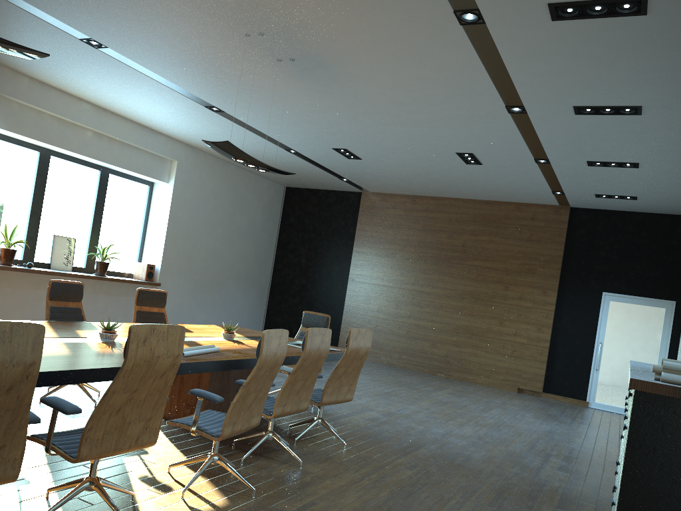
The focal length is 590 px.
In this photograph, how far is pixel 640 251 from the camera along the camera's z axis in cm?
1080

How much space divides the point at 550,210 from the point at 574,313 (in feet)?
6.68

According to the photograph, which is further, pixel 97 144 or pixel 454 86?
pixel 97 144

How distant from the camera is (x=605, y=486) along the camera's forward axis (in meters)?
5.56

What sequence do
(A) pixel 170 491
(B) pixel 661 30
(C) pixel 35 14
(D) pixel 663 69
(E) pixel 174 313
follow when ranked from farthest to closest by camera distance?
(E) pixel 174 313 → (C) pixel 35 14 → (D) pixel 663 69 → (B) pixel 661 30 → (A) pixel 170 491

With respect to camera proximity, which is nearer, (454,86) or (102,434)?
(102,434)

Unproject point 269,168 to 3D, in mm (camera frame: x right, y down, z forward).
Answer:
(-706, -1142, 5868)

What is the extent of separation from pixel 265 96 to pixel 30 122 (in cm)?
365

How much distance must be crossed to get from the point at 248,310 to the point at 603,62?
393 inches

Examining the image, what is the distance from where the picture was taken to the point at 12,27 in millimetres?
6399

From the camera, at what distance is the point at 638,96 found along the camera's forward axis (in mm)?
5624

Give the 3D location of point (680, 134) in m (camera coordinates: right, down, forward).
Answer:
(3.73, -1.63, 6.47)

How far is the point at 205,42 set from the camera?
5.96 meters

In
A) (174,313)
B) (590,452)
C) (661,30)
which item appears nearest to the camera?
(661,30)

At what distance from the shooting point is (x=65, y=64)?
7418mm

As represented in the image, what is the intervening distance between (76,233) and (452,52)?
7.19m

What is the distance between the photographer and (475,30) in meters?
4.83

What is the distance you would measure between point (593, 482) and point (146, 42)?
249 inches

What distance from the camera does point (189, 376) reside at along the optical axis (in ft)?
17.8

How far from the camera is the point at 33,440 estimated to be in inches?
123

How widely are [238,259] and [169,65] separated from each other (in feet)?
21.4

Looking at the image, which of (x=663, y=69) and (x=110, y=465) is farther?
(x=663, y=69)

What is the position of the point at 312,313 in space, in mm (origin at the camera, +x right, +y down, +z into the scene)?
(-355, 389, 7395)
